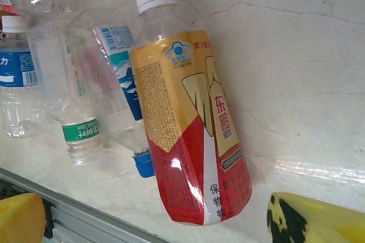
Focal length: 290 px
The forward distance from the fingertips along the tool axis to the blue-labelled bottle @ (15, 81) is 0.268 m.
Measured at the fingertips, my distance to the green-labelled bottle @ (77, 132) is 0.240 m.
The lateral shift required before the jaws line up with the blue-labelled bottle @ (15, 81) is 0.175 m left.
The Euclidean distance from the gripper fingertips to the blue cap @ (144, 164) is 0.175 m.
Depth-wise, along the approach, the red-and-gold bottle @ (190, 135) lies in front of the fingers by 0.101 m.
